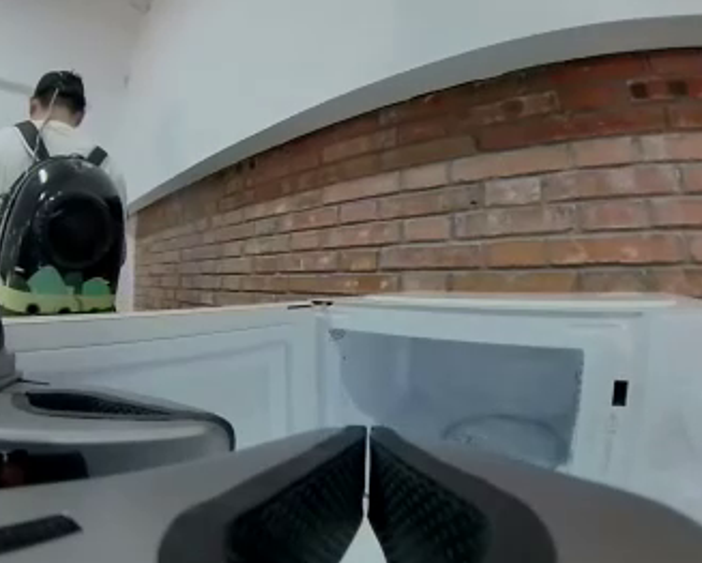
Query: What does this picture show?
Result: It shows a gripper in front of an open, white microwave by a brick wall, with a person wearing a backpack in the background.
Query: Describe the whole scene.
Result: A white microwave with its door swung open stands in front of a brick wall, with a white wall above the bricks. Dark gripper fingers reach in from the bottom of the view. On the left, a person in a dark cap stands facing away, wearing a black backpack with a round dark panel and green shapes near its base.
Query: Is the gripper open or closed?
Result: Closed, or nearly so.
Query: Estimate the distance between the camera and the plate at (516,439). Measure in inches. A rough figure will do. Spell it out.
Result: seventeen inches
